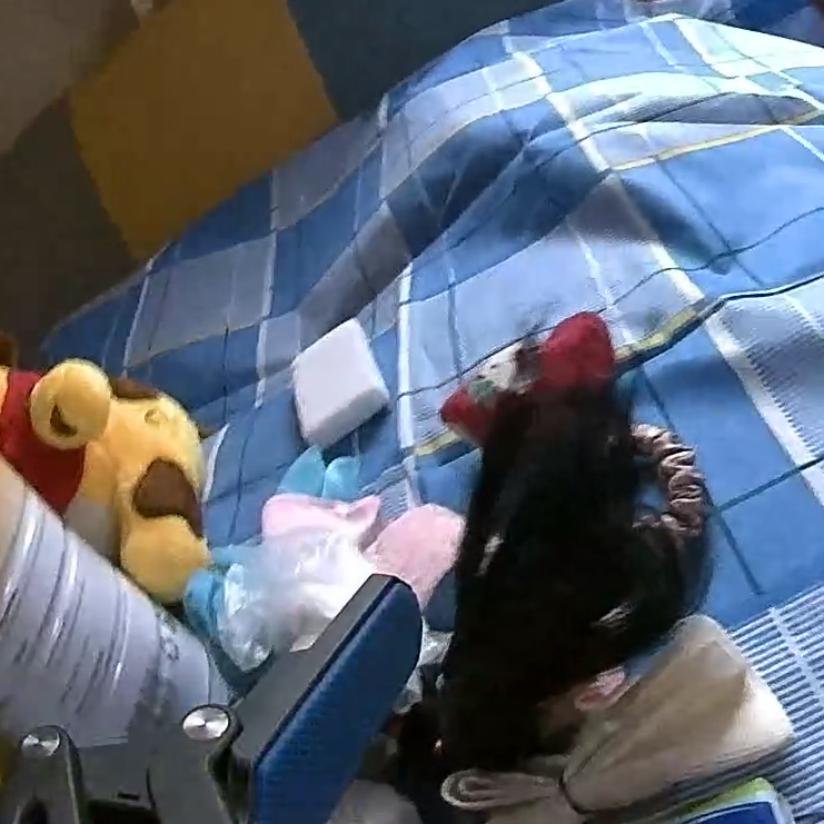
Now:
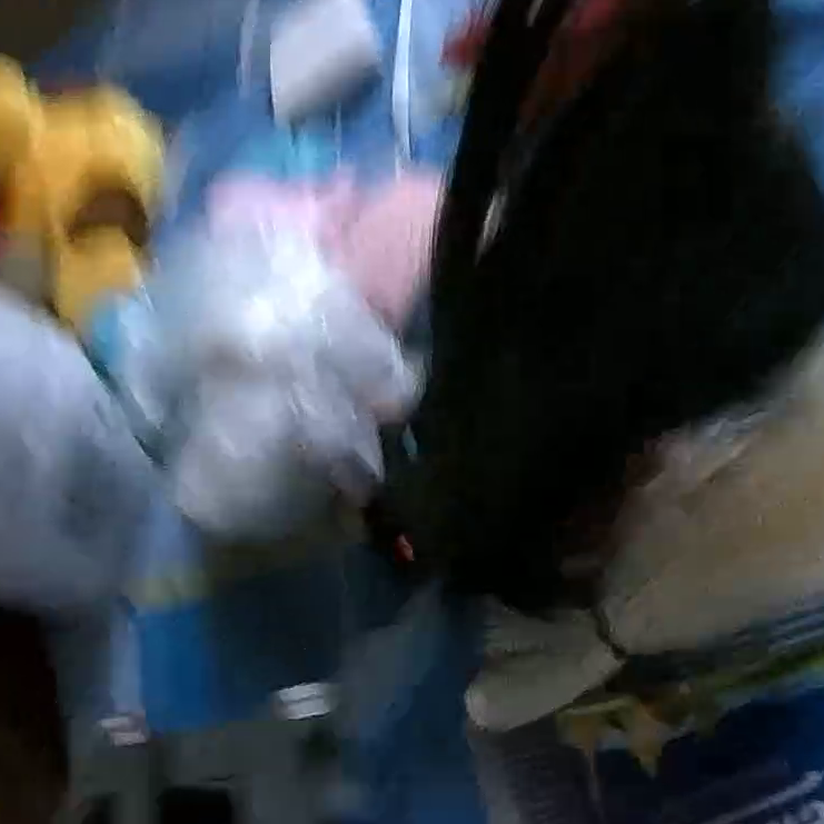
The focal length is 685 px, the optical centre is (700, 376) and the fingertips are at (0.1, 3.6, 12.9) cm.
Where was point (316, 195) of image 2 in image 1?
[349, 518]
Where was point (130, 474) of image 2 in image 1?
[184, 699]
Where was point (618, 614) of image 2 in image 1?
[575, 779]
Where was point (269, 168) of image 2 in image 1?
[308, 491]
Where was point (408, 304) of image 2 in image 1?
[433, 600]
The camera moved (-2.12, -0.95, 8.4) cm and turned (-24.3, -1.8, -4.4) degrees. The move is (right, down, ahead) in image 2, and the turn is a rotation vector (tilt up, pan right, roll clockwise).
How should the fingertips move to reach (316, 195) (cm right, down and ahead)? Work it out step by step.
In image 1: (349, 518)
Lens distortion: too large to triangulate
Depth ~ 21.0 cm
Right of the camera ~ -13.7 cm
Down from the camera ~ -6.4 cm
Offset = (right, down, depth) - fingertips = (-13.7, -6.4, 21.0) - (0.1, 3.6, 12.9) = (-13.8, -10.0, 8.1) cm
Would closing now pinch that exact spot? no
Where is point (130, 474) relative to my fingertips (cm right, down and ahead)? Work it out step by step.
In image 1: (184, 699)
Lens distortion: too large to triangulate
Depth ~ 20.2 cm
Right of the camera ~ -22.9 cm
Down from the camera ~ 3.9 cm
Offset = (right, down, depth) - fingertips = (-22.9, 3.9, 20.2) - (0.1, 3.6, 12.9) = (-23.0, 0.3, 7.3) cm
Would closing now pinch that exact spot? no
